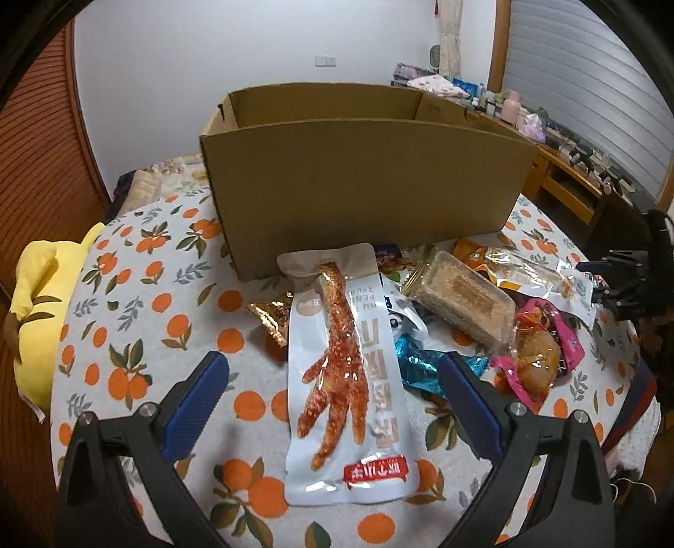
Does pixel column 186, row 124 or pixel column 279, row 298 sit farther from the camera?
[a] pixel column 186, row 124
[b] pixel column 279, row 298
[a]

Which is nearest the camera out of pixel column 469, row 252 and pixel column 282, row 237?
[a] pixel column 469, row 252
[b] pixel column 282, row 237
[b]

What depth does the camera see pixel column 236, row 202 at?
[a] 0.148 metres
[b] 0.083 metres
[a]

Kindly provide the distance between pixel column 236, row 202 and pixel column 148, row 365.
[a] 0.135 metres
[b] 0.064 metres
[c] 0.093 metres
[a]

Estimate the true distance between pixel column 186, row 124 and pixel column 282, row 237.
[a] 4.829 metres
[b] 7.548 metres
[c] 3.090 metres
[d] 1.977 metres
[d]

How far does the camera sit from pixel column 148, row 365?
[a] 0.442 metres
[b] 0.147 metres
[c] 0.255 metres
[d] 0.766 metres
[b]

depth of pixel column 450, row 307
[a] 0.170 metres
[b] 0.115 metres
[a]

Please give distance of pixel column 279, row 298 from pixel column 450, row 307.
[a] 0.534 metres
[b] 0.252 metres
[c] 0.119 metres
[d] 0.056 metres
[c]

